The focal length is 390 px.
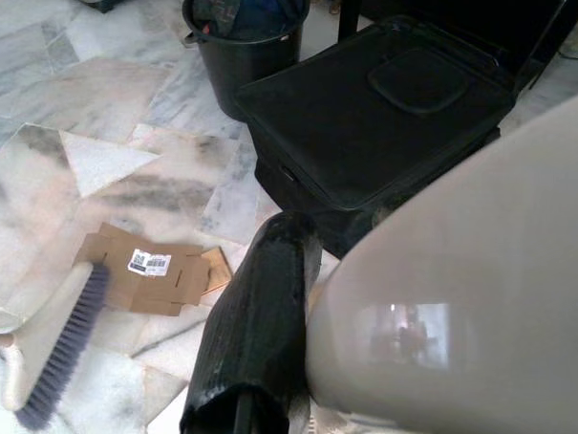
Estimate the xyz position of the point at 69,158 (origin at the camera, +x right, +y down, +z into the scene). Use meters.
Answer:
(-0.567, -0.151, 0.994)

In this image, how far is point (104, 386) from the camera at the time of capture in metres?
0.715

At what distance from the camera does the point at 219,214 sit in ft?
2.936

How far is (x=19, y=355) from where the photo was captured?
0.569 m

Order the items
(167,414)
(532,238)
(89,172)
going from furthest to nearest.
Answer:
(89,172) → (167,414) → (532,238)

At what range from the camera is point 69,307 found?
0.645 meters

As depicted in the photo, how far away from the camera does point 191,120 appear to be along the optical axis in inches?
41.22

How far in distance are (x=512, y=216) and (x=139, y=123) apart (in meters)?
1.104

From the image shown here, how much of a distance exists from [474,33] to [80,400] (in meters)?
1.104

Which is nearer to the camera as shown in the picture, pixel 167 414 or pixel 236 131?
pixel 167 414

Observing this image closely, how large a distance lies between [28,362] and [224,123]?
27.19 inches

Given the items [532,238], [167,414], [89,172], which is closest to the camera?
[532,238]

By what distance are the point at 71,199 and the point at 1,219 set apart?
0.164 m

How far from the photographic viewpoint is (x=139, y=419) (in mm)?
687

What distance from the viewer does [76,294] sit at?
0.663 metres

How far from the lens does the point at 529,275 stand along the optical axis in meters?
0.063

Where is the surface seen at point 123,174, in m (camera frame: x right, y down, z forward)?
(-0.411, -0.105, 0.962)

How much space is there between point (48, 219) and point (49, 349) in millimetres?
410

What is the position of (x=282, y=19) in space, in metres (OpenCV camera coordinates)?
(-0.015, -0.443, 0.870)

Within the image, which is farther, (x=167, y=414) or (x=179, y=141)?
(x=179, y=141)

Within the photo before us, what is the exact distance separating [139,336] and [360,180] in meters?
0.520

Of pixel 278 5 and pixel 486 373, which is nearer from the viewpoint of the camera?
pixel 486 373

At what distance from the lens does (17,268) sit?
0.846 meters
